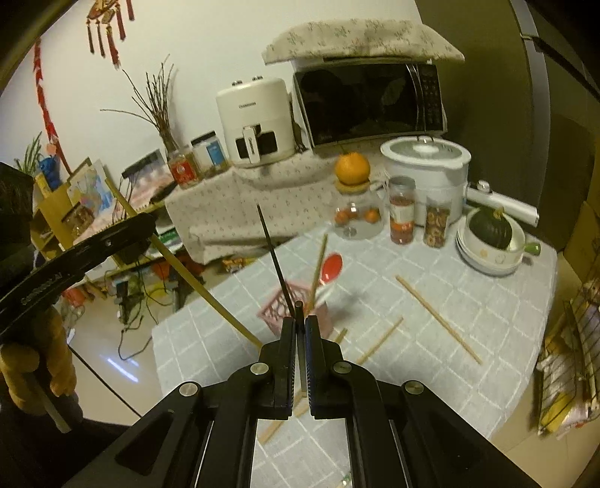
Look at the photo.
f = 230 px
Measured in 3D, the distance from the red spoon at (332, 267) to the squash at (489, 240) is 32 cm.
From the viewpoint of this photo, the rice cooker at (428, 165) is 39 cm away.
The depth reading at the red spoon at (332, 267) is 30 cm.
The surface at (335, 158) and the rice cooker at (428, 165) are 34 cm apart.
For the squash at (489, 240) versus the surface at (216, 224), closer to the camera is the squash at (489, 240).
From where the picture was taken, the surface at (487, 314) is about 31 cm away.
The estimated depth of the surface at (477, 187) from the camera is 41 cm.
